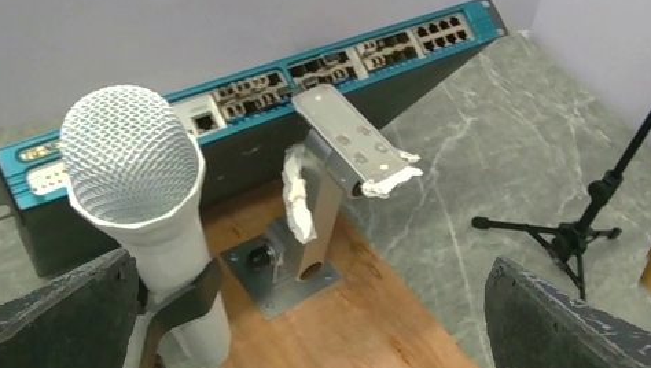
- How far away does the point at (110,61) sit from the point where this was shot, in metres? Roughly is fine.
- approx. 0.79 m
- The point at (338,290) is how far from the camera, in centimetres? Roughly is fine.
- approx. 65 cm
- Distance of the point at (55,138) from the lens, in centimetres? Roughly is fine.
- approx. 39 cm
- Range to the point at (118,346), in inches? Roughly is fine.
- approx. 5 in
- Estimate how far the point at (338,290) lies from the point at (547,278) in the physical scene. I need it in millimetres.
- approx. 262 mm
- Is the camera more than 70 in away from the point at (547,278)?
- no
